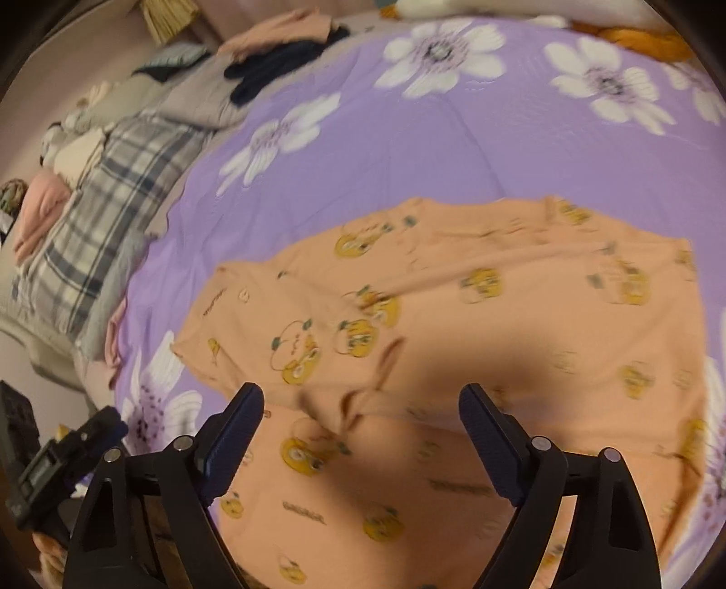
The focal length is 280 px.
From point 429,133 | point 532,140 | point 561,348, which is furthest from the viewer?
point 429,133

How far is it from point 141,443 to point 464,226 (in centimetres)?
40.4

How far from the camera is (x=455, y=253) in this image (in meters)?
0.182

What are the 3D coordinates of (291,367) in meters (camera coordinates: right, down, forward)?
(-0.047, 0.037, 0.179)

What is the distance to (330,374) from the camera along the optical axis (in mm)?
166

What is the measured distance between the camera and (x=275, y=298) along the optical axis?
0.203 meters

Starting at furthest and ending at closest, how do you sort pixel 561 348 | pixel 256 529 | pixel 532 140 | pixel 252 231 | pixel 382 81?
pixel 382 81 > pixel 252 231 > pixel 532 140 > pixel 256 529 > pixel 561 348

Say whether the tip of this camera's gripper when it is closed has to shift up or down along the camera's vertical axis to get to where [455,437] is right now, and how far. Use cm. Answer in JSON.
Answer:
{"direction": "down", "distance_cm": 3.1}

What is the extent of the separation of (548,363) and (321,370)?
0.134m

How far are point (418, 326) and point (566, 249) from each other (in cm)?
11.2

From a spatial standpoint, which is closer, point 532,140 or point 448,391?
point 448,391

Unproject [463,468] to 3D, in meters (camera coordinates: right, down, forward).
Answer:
(0.053, 0.082, 0.123)

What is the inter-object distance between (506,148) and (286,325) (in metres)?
0.253

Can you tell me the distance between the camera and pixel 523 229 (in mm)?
165

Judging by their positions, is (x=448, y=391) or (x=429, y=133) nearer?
(x=448, y=391)

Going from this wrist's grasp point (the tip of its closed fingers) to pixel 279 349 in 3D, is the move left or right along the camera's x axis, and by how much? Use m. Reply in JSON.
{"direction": "left", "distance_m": 0.059}

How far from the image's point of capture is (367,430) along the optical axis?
15.4 cm

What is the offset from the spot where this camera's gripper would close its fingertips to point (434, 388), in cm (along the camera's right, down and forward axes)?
(3.9, 0.7, 1.8)

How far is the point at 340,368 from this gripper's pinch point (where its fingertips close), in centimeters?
3.9

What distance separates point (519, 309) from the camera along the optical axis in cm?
14.5

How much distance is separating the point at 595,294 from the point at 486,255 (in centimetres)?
7.8

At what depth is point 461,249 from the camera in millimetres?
181

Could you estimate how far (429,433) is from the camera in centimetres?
14.0

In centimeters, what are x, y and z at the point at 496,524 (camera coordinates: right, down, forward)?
(6.9, 11.0, 10.1)

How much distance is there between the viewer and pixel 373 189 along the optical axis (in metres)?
0.247

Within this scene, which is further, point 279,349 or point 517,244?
point 279,349

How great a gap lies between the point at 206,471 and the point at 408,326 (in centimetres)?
13.7
